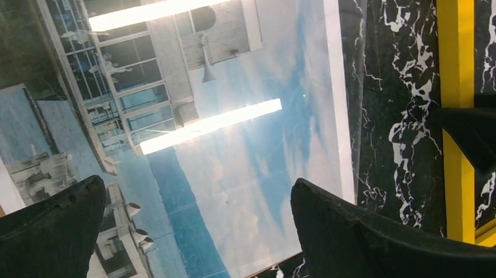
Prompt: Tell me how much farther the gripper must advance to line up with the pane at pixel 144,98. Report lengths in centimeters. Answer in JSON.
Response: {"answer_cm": 9.3}

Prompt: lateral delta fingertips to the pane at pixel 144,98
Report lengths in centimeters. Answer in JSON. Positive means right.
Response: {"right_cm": -4.0}

